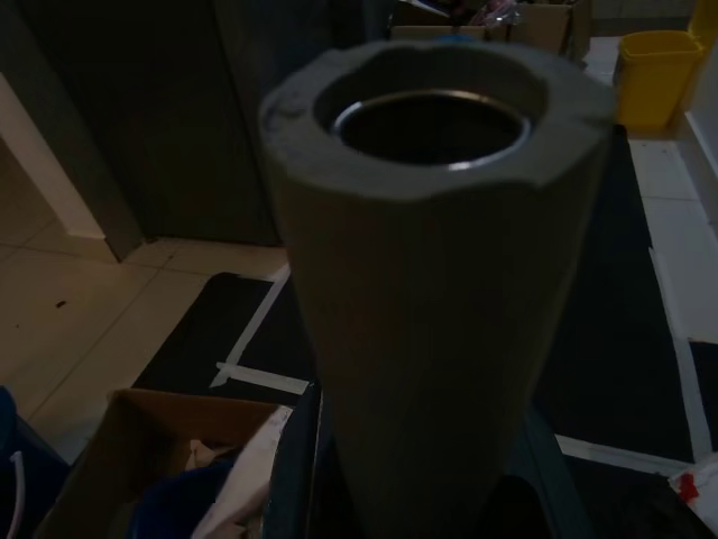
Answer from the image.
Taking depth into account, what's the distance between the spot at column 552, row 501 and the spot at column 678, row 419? 95.7 centimetres
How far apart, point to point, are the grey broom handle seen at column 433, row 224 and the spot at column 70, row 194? 138.9 centimetres
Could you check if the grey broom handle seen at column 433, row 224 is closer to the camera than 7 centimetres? yep
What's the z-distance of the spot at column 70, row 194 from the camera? 118.9 centimetres
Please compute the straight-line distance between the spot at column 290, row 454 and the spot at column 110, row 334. 121.7 centimetres
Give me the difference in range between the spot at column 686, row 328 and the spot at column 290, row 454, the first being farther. 88.5 centimetres
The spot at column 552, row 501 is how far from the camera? 6.4 centimetres
